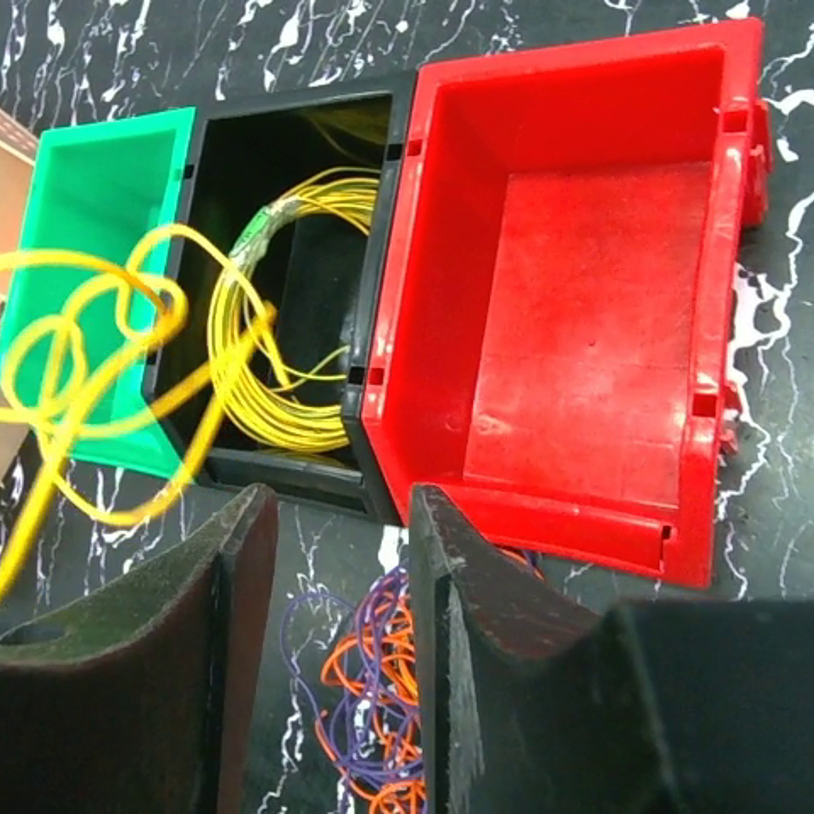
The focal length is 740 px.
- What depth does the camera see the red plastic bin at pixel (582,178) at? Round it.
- 0.32 metres
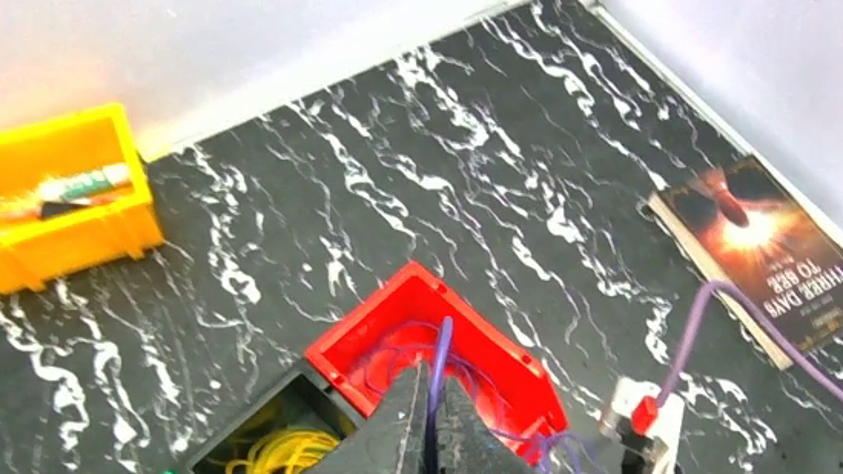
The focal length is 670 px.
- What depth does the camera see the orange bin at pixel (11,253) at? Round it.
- 0.54 metres
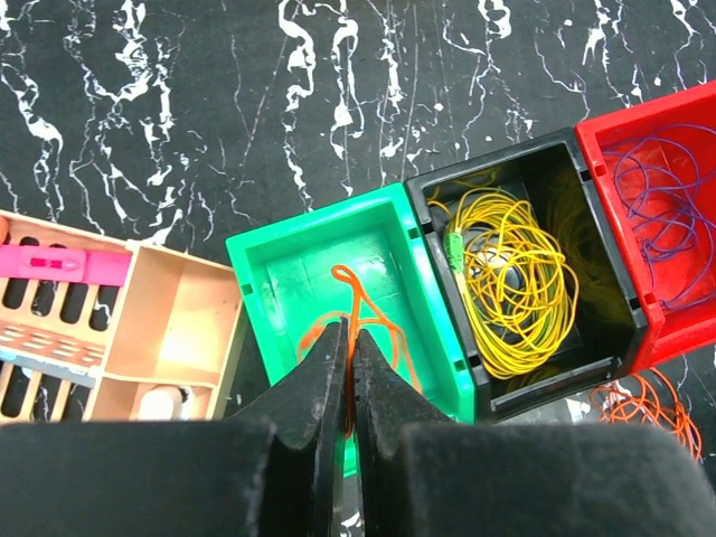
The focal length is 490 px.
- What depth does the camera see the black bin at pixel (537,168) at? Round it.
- 0.36 metres
